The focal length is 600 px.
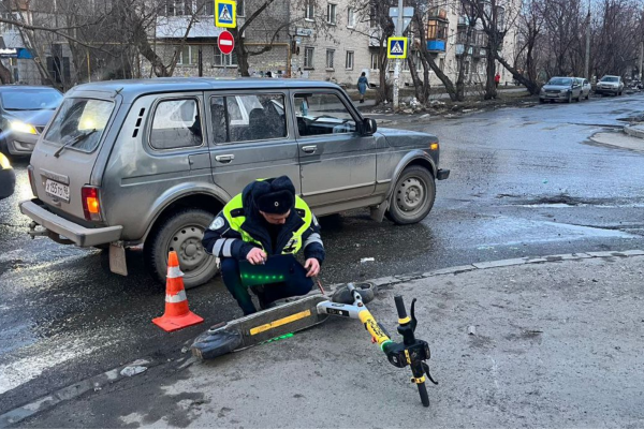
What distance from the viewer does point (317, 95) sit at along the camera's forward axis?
645cm

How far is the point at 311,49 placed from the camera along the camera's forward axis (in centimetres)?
4353

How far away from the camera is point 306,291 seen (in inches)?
173

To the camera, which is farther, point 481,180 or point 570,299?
point 481,180

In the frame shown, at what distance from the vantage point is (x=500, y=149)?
1571 centimetres

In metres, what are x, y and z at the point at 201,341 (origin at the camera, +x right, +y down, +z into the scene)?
(-0.79, 0.83, 3.94)

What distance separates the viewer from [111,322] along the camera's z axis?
187 inches

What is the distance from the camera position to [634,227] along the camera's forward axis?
774cm

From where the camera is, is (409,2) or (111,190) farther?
(409,2)

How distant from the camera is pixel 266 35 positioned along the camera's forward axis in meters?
38.7

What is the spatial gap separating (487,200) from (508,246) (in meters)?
2.71

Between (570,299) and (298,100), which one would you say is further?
(298,100)

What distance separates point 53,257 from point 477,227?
4.99 m

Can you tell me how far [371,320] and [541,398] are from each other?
1.08 m

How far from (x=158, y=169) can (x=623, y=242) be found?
5263 millimetres

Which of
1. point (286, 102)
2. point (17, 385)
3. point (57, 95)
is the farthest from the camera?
point (57, 95)

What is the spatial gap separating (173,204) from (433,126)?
18.0 m

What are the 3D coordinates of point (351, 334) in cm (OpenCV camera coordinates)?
(21, 87, 436)

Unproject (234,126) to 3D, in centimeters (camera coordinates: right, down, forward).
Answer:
(-83, -84, 571)

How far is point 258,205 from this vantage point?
3873 mm

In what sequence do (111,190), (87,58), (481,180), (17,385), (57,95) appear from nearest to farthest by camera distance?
1. (17,385)
2. (111,190)
3. (481,180)
4. (57,95)
5. (87,58)

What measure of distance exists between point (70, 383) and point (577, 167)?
37.6 ft

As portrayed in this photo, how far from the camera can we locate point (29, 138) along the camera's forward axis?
1249cm
